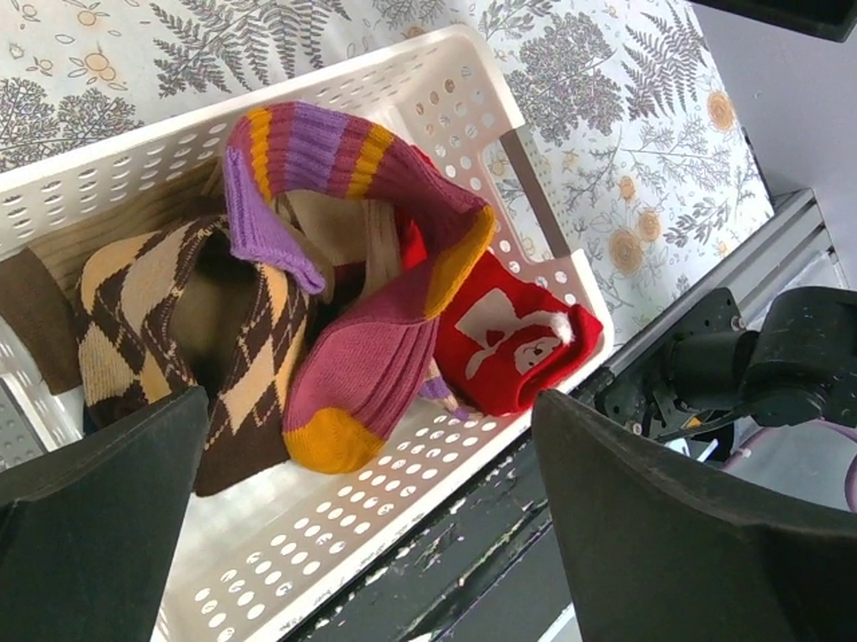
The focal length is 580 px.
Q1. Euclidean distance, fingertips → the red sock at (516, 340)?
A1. 8.3 inches

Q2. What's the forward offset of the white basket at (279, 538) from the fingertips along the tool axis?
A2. 1.1 inches

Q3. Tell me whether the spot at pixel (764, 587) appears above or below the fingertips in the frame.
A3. Below

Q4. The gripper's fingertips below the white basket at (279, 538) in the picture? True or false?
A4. False

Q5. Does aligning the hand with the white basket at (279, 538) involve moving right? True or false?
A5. False

